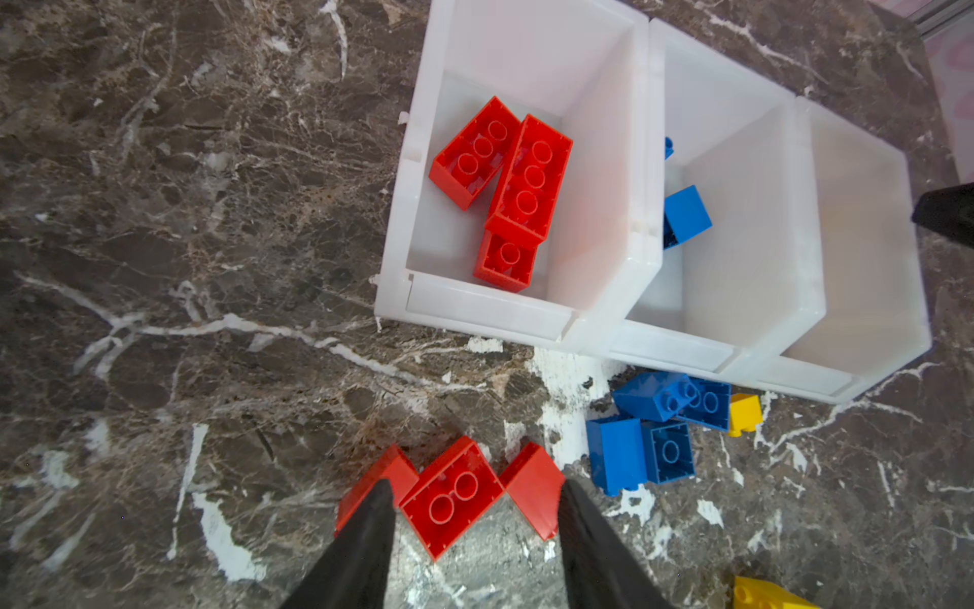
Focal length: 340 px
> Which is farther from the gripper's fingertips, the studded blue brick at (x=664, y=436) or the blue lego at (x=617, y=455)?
studded blue brick
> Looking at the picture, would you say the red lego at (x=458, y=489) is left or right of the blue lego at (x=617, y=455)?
left
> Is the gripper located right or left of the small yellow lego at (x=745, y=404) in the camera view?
left
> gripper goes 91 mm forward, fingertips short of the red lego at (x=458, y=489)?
no
